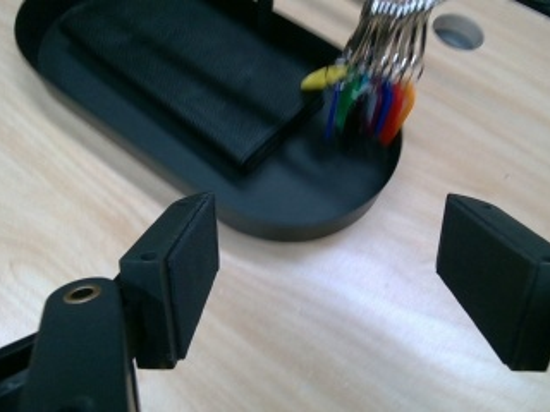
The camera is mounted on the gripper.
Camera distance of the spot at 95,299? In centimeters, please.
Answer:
6.8 centimeters
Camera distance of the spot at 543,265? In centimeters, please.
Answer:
6.5 centimeters
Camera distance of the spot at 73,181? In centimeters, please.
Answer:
24.9 centimeters
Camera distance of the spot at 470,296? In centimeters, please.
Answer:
8.7 centimeters
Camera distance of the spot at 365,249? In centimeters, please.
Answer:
23.8 centimeters
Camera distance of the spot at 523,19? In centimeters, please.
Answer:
35.3 centimeters
